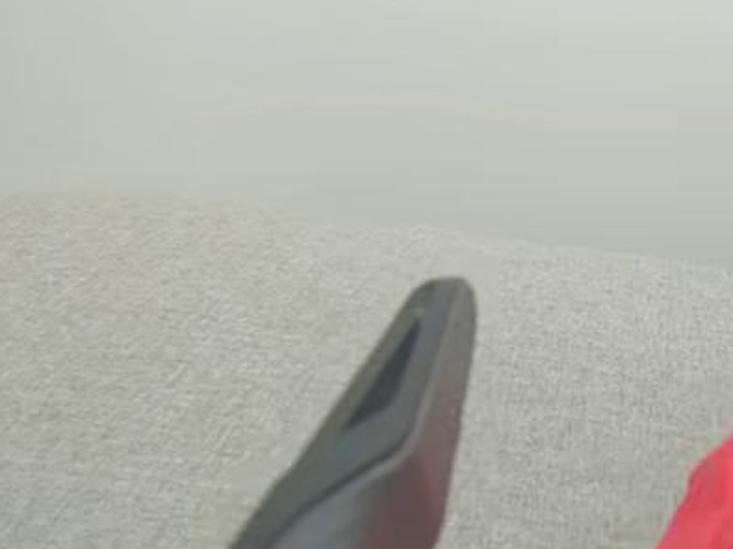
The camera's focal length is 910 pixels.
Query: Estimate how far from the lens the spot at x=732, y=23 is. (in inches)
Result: 24.0 inches
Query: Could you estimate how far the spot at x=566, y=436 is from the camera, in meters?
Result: 0.295 meters
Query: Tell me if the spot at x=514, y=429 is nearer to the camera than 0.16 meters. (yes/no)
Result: no
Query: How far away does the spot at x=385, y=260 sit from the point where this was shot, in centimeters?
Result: 41.4 centimeters
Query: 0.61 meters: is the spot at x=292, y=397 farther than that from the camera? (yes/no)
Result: no
